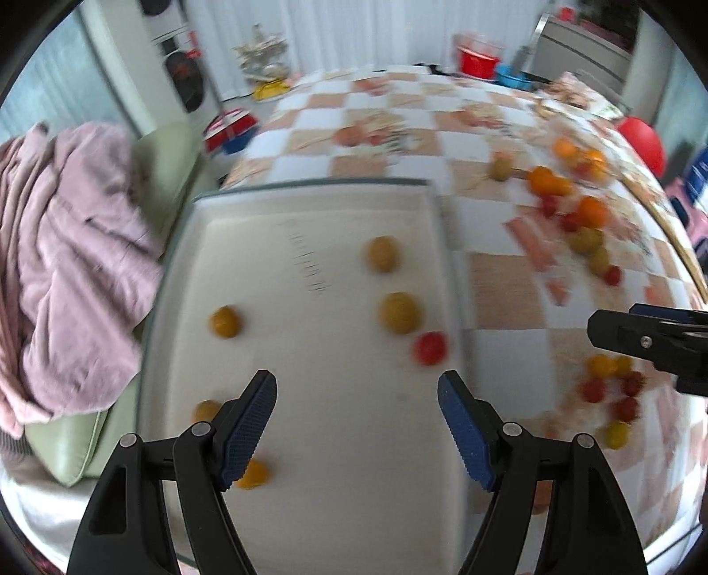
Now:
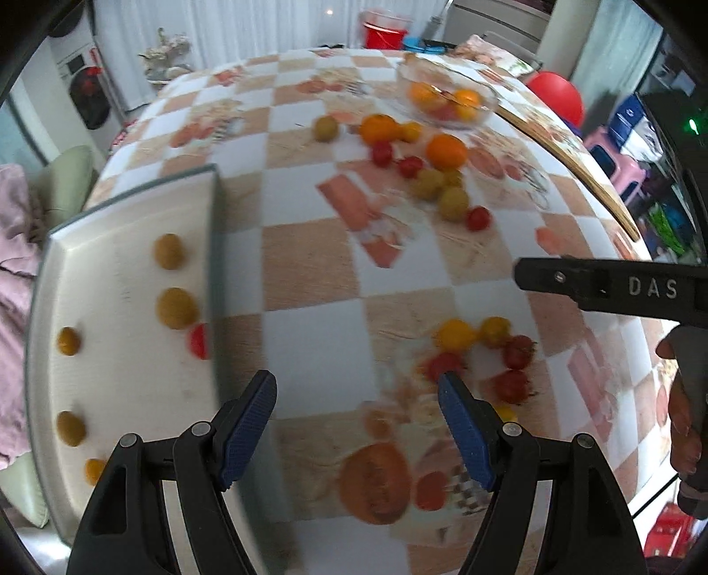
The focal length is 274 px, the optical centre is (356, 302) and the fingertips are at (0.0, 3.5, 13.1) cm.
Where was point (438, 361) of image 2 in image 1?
[590, 384]
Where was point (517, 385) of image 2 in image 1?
[630, 408]
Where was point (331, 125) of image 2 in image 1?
[508, 168]
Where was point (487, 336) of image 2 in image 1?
[619, 369]
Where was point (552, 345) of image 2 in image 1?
[652, 382]
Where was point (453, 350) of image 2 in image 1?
[599, 377]
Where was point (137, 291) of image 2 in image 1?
[335, 285]
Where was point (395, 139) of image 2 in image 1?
[554, 193]
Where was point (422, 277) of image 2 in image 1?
[582, 318]
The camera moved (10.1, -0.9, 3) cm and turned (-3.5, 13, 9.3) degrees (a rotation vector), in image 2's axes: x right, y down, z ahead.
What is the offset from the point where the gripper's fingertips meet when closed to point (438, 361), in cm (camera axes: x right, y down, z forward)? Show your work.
Same point in image 1: (590, 384)
Lens distortion: too large to triangulate
Estimated depth ~ 15.5 cm
Right of the camera ~ 4.9 cm
Down from the camera ~ 3.5 cm
From the fingertips = (right, down, depth) - fingertips = (4.9, 3.5, 15.5) - (0.0, 3.5, 13.1) = (4.9, 0.0, 2.4) cm
Is that point where the fingertips would close? no
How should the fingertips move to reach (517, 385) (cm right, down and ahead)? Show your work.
Same point in image 1: (630, 408)
Lens distortion: too large to triangulate
Estimated depth ~ 14.0 cm
Right of the camera ~ 9.7 cm
Down from the camera ~ 5.0 cm
From the fingertips = (right, down, depth) - fingertips = (9.7, 5.0, 14.0) - (0.0, 3.5, 13.1) = (9.7, 1.5, 0.9) cm
Is that point where the fingertips would close? no
